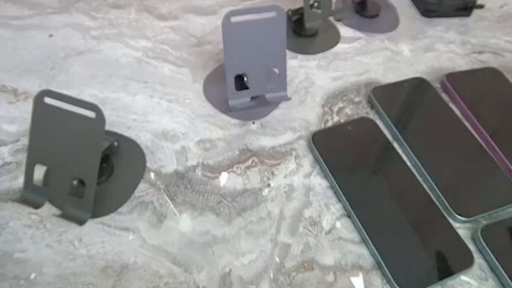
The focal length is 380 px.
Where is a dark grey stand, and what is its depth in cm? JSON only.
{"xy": [85, 163], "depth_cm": 27.9}
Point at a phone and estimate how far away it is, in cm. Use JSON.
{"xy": [418, 249], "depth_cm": 29.4}
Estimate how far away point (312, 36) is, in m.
0.457
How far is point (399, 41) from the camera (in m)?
0.465
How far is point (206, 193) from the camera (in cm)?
32.2
